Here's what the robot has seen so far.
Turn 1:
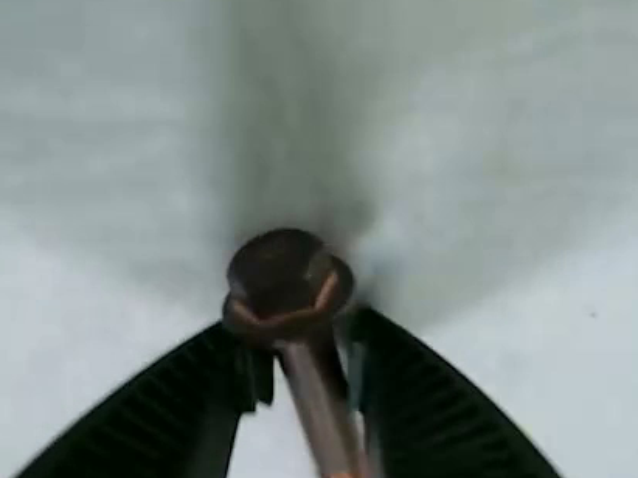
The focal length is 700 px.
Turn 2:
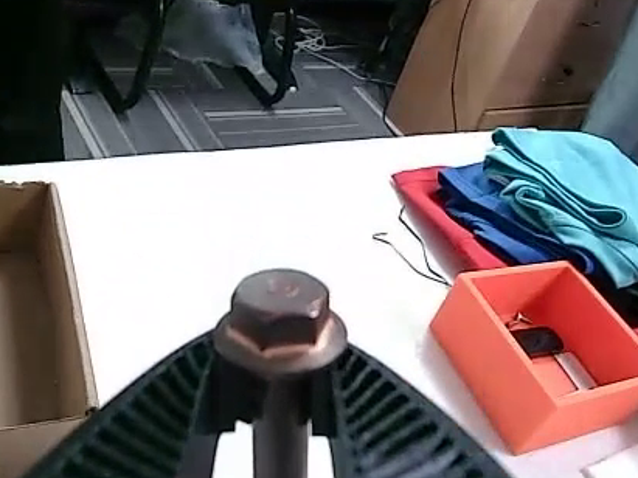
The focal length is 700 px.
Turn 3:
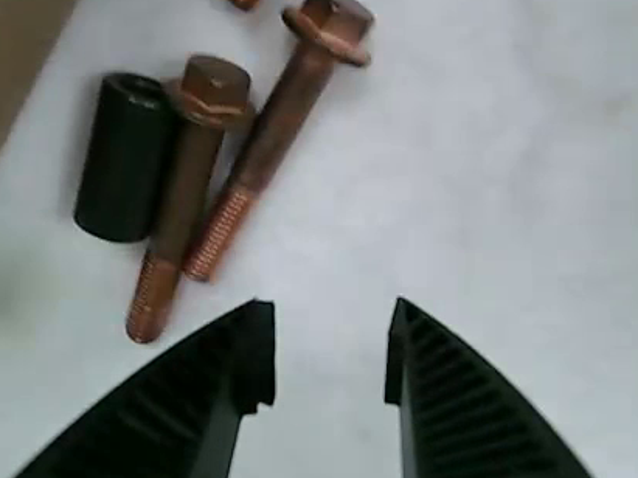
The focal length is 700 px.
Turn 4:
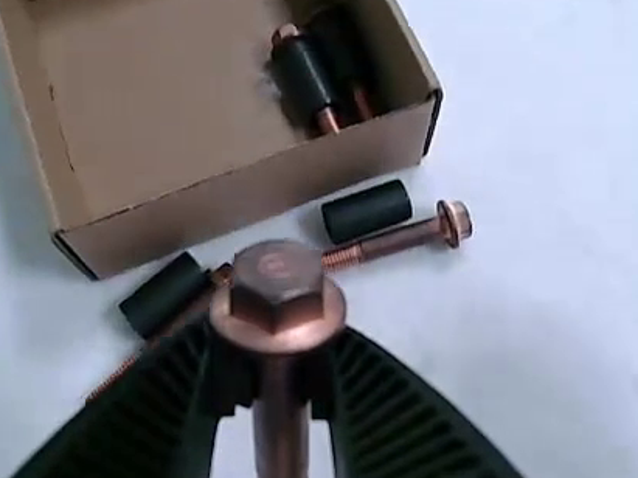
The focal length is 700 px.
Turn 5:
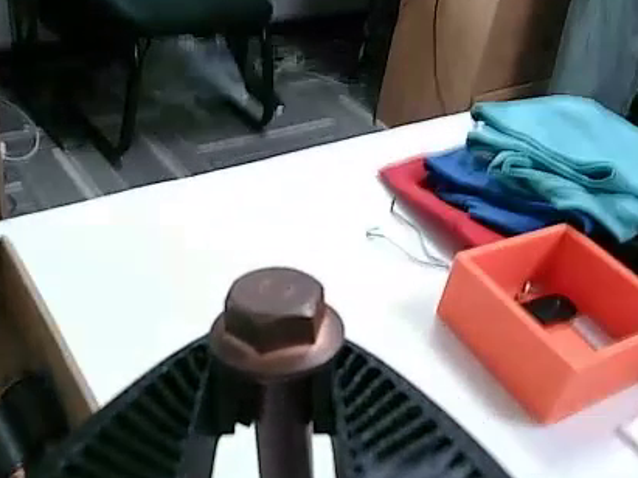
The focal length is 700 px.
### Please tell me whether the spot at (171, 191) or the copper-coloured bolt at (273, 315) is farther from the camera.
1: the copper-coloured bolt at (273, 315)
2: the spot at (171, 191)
2: the spot at (171, 191)

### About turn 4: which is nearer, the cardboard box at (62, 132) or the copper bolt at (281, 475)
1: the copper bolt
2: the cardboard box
1: the copper bolt

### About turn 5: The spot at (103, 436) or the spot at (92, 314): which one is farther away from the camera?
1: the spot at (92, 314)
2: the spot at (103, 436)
1: the spot at (92, 314)

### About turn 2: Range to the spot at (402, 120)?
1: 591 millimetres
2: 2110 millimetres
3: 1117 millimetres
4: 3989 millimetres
2: 2110 millimetres

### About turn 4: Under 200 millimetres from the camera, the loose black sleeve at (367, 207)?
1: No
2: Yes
1: No

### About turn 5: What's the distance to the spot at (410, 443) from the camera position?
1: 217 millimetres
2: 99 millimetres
2: 99 millimetres

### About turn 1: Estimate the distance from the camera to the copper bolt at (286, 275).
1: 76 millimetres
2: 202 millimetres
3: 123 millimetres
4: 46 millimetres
3: 123 millimetres

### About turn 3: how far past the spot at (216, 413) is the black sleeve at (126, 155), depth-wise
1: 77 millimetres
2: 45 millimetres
2: 45 millimetres

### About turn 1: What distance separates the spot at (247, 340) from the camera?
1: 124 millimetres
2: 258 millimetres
1: 124 millimetres

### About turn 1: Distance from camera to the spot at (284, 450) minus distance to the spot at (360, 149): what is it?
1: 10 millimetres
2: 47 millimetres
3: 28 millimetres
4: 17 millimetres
2: 47 millimetres

